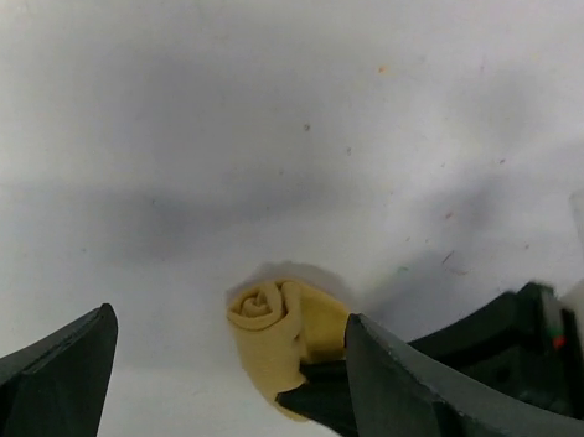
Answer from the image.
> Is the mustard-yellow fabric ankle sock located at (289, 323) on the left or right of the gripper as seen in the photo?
Right.
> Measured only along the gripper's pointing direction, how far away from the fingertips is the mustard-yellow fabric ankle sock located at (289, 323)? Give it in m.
0.046 metres.
